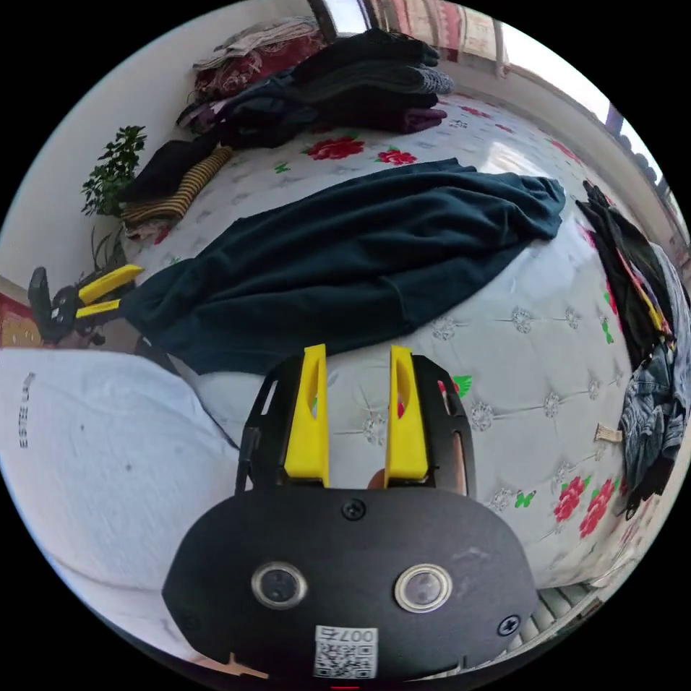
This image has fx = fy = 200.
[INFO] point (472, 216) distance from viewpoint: 29.1 cm
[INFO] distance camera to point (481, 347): 25.5 cm
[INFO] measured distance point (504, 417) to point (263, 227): 53.6 cm
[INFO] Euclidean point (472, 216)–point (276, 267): 37.6 cm
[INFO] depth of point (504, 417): 22.7 cm
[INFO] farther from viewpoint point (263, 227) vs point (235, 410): point (263, 227)
